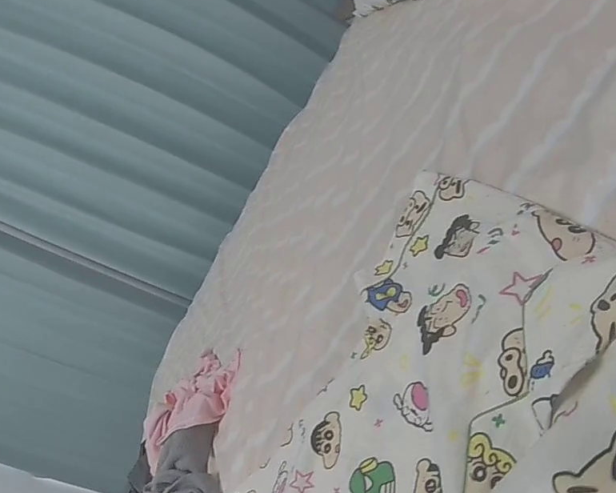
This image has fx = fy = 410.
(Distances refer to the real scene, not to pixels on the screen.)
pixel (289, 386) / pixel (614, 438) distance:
42.5 cm
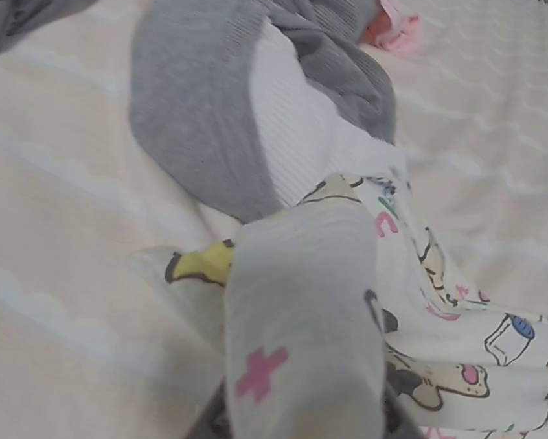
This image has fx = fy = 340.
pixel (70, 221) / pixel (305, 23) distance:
19.3 cm
